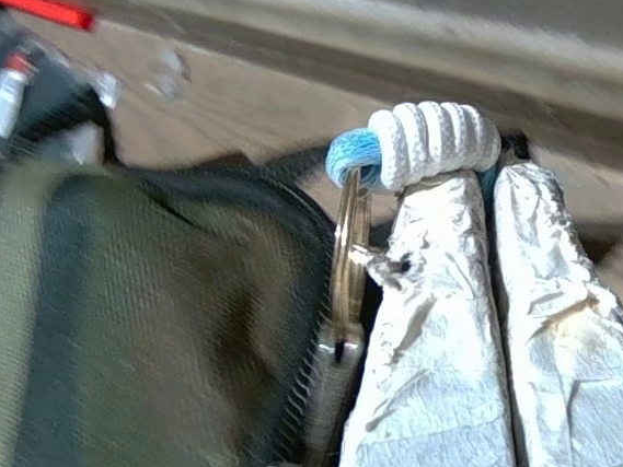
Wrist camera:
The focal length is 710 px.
Camera distance of the point at 306,128 (centimetres)?
=> 36.3 cm
Camera distance of the point at 107,36 (centimetres)?
=> 51.2 cm
Camera distance of the point at 434,3 (centimetres)?
=> 23.4 cm
Camera distance of the point at 29,91 (centimetres)?
=> 54.9 cm
